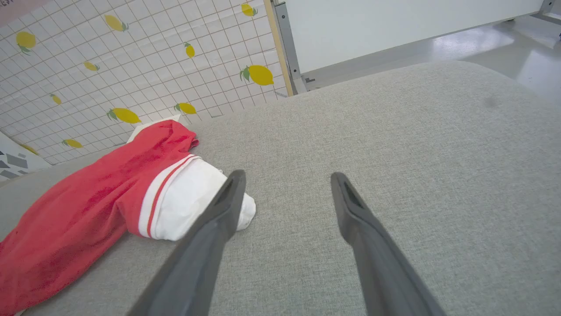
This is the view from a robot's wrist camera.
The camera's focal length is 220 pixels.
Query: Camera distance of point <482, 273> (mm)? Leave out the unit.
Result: 145
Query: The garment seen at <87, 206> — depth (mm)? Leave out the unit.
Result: 230
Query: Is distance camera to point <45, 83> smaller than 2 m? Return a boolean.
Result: True
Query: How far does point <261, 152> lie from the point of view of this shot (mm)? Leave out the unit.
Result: 279
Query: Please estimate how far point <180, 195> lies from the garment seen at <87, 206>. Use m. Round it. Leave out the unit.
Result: 0.12
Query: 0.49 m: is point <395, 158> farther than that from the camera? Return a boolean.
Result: False
